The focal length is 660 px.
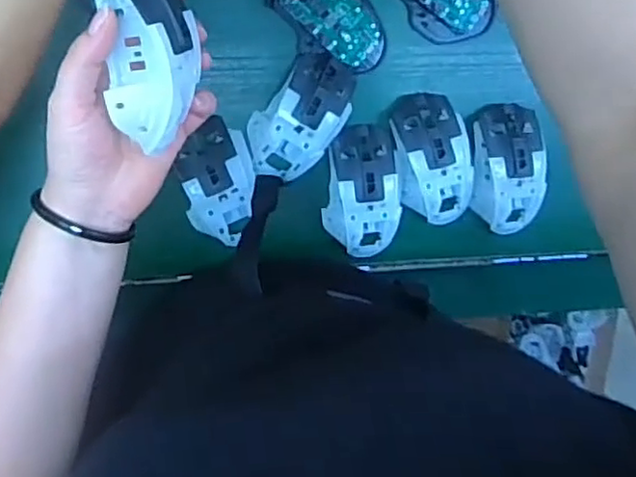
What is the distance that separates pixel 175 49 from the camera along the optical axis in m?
0.331

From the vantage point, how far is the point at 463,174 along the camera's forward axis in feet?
1.950

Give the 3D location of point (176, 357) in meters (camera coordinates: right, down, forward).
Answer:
(-0.080, 0.064, 0.377)

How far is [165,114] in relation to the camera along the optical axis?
34.1 centimetres

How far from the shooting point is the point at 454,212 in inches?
24.51

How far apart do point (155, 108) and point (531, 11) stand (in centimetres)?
21.0

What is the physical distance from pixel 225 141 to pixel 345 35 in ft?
0.454

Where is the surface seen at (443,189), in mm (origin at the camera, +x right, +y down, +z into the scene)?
(105, -46, 596)

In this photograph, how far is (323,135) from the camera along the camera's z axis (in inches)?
21.81

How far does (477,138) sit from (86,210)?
1.238 ft

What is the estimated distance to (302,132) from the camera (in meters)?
0.545

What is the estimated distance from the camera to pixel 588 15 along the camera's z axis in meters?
0.345

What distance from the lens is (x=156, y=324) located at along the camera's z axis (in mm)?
458

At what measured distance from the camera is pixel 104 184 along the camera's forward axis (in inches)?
13.64

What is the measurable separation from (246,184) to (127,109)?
218 mm

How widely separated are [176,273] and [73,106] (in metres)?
0.291

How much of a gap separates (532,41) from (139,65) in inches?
8.45

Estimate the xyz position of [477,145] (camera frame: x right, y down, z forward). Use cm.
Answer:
(13.8, -8.6, 60.8)
